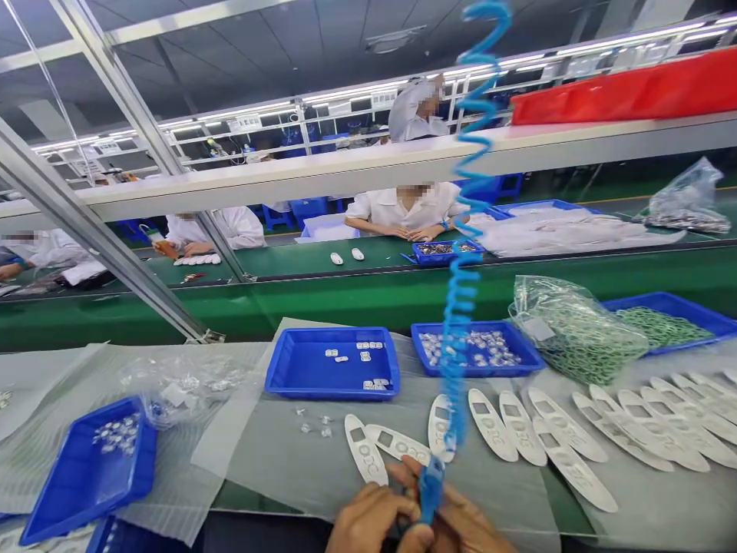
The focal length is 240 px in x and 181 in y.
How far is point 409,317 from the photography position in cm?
121.5

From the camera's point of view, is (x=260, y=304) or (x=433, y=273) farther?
(x=433, y=273)

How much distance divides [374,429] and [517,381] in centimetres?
29.8

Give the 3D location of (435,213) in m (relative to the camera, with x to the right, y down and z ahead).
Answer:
(0.298, -0.385, 1.185)

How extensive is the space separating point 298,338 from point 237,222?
93.4 cm

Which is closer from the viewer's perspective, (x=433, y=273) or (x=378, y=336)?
(x=378, y=336)

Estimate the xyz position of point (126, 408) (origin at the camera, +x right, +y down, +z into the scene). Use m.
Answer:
(-0.491, 0.362, 0.407)

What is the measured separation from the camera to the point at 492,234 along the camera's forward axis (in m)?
1.073

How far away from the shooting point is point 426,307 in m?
1.303

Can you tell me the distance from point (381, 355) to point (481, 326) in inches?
9.99

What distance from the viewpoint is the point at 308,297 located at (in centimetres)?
114.3

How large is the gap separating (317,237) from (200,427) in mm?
1539

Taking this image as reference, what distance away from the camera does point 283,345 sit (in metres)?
0.514

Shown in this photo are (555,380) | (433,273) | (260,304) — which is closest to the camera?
(555,380)

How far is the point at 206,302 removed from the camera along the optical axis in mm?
1368

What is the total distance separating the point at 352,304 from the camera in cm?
120.6

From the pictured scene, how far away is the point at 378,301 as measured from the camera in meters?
1.265

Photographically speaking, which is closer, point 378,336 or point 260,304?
point 378,336

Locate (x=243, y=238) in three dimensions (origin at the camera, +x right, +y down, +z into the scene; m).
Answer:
(-0.646, -0.261, 1.150)

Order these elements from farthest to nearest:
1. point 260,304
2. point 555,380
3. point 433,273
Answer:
point 433,273
point 260,304
point 555,380

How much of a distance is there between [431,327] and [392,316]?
58.0 cm

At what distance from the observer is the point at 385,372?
524mm

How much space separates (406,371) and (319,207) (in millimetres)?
3105
